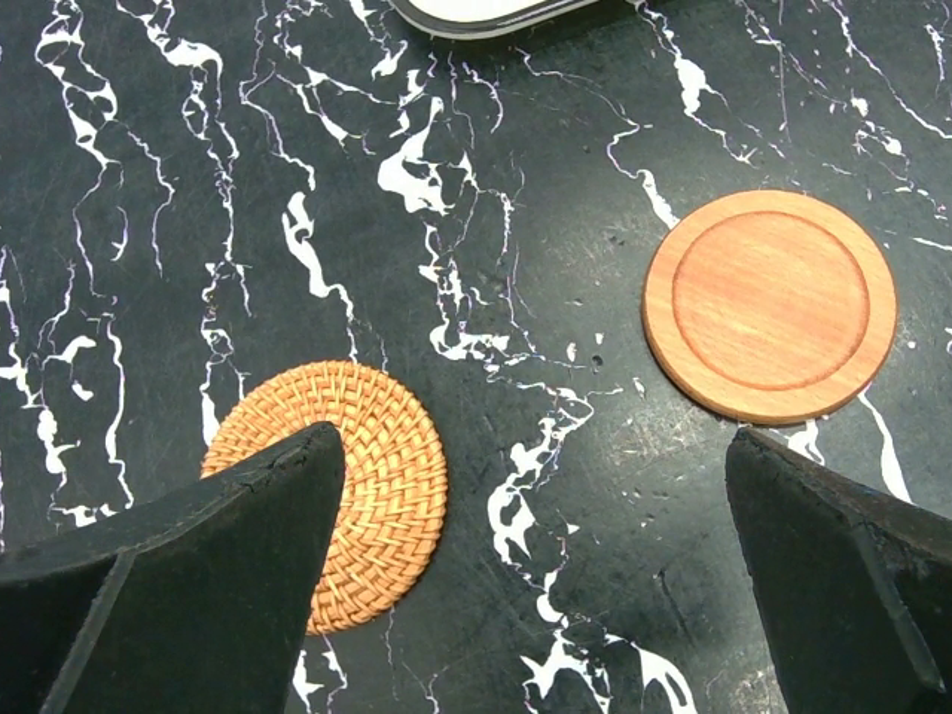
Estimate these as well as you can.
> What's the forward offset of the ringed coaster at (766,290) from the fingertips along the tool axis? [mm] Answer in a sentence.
The gripper's remaining advance to be level with the ringed coaster at (766,290) is 88 millimeters.
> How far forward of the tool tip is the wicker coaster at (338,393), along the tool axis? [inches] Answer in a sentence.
Moving straight along its axis, the tool tip reaches the level of the wicker coaster at (338,393) after 2.6 inches.
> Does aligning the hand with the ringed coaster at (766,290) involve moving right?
yes
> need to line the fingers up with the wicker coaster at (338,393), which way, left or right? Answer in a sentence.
To grasp the wicker coaster at (338,393), the jaws have to slide left.
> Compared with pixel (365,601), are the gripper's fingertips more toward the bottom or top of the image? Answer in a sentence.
The gripper's fingertips are closer to the top edge than pixel (365,601).
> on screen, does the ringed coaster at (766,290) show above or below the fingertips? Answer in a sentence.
The ringed coaster at (766,290) appears above the fingertips in the image.
